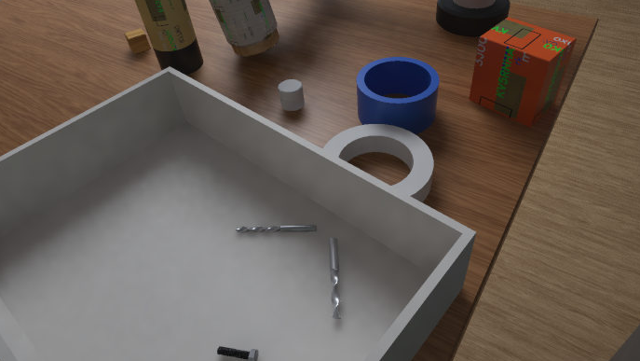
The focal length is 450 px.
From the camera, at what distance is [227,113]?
0.467 m

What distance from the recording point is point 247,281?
1.296ft

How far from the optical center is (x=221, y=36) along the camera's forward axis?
0.710 metres

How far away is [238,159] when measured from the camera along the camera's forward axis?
503 millimetres

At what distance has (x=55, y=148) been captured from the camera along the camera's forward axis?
1.491ft

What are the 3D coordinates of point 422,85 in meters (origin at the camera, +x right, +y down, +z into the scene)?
(0.124, -0.115, 0.535)

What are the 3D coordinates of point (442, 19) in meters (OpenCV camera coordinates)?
(0.183, -0.241, 0.659)

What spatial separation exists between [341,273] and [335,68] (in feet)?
1.074

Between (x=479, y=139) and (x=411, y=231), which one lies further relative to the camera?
(x=479, y=139)

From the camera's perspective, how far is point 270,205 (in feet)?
1.483

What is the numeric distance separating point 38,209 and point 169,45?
26.0 centimetres

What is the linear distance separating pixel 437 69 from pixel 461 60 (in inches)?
1.63

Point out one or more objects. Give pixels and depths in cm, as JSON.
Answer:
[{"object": "bolt", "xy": [239, 354], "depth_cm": 34.5}, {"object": "cylinder", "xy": [291, 95], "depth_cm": 54.2}]

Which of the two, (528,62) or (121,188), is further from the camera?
(121,188)

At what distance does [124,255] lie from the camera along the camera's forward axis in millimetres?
427

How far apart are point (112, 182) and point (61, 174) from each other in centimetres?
4.7

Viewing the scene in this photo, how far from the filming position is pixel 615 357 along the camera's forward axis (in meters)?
1.128
